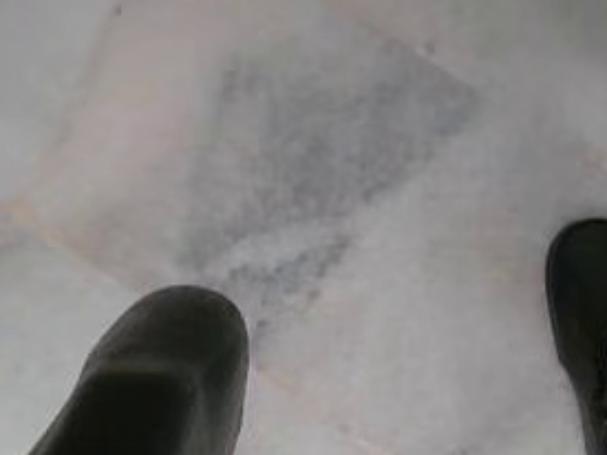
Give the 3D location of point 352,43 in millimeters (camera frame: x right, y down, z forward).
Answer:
(35, -129, 630)

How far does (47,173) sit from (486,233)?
321 millimetres

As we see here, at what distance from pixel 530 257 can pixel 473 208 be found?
2.06 inches

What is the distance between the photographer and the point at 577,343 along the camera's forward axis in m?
0.574

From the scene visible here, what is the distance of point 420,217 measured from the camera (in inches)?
24.75

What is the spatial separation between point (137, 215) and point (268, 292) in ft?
0.361

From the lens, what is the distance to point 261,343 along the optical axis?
0.652m

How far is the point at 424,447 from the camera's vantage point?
2.082 ft

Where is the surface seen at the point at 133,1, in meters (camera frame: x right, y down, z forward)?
(-0.120, -0.161, 0.654)

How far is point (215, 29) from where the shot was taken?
645 millimetres

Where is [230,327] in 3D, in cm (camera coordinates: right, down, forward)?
(-0.8, 1.1, 9.8)

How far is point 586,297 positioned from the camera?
1.886 feet

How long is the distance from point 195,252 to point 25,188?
13.5 cm

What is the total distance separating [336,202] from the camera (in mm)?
638

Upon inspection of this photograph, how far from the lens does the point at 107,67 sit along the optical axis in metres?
0.660

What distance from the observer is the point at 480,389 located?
0.627 meters

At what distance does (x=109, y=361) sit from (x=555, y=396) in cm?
58.1
